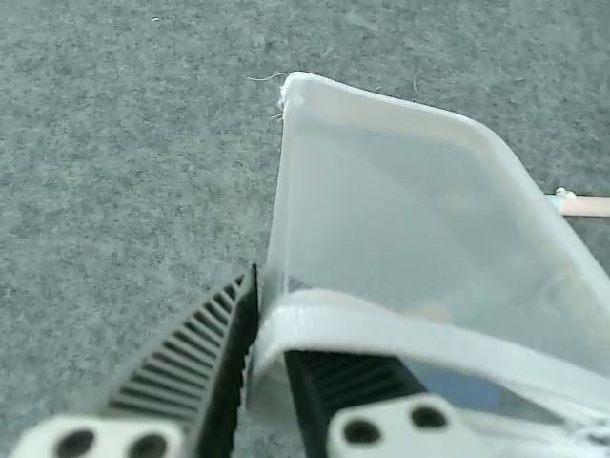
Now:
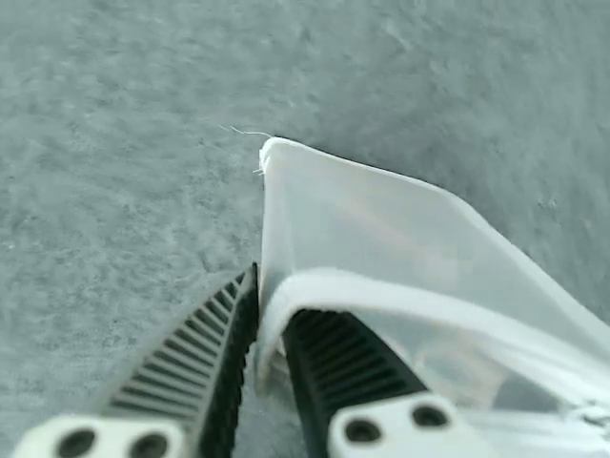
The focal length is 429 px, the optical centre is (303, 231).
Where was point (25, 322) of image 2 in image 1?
[16, 415]
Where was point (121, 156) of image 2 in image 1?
[100, 208]
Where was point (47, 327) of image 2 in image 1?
[42, 416]
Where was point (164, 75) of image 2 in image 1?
[132, 121]
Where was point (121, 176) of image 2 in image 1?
[103, 227]
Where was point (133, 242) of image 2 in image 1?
[127, 294]
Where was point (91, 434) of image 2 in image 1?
on the gripper
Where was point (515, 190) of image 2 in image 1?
[536, 139]
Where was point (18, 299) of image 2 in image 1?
[6, 389]
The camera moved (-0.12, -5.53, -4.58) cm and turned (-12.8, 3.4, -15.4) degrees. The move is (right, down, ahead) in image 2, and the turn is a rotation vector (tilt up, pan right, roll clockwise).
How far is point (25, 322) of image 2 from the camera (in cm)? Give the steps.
In image 1: (16, 415)
Lens distortion: small
Without the rotation = (16, 415) rotated by (12.8, -3.4, 15.4) degrees = (-33, 233)
Parallax in y = 233 − 322 = -89 px
Pixels from centre = 233 − 231 = 2 px
Depth = (focal length × move down − pixels from centre × move ahead) ÷ parallax = (429 × (-5.53) − 2 × (-4.58)) ÷ (-89) = (-2372.37 − (-9.16)) ÷ (-89) = -2363.21 ÷ (-89) = 26.6 cm
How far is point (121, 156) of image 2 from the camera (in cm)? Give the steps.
In image 1: (100, 208)
Lens distortion: small
Without the rotation = (100, 208) rotated by (12.8, -3.4, 15.4) degrees = (84, 45)
Parallax in y = 45 − 156 = -111 px
Pixels from centre = 45 − 231 = -186 px
Depth = (focal length × move down − pixels from centre × move ahead) ÷ parallax = (429 × (-5.53) − (-186) × (-4.58)) ÷ (-111) = (-2372.37 − 851.88) ÷ (-111) = -3224.25 ÷ (-111) = 29.0 cm
